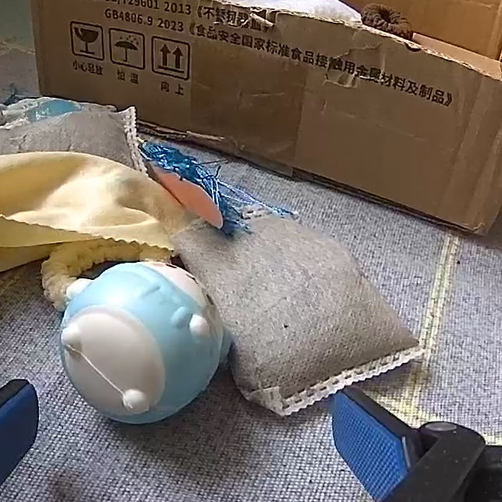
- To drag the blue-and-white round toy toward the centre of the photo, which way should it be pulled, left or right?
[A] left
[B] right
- B
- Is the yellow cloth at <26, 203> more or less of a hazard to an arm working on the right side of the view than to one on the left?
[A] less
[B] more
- A
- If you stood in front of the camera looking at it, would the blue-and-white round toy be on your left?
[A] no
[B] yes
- A
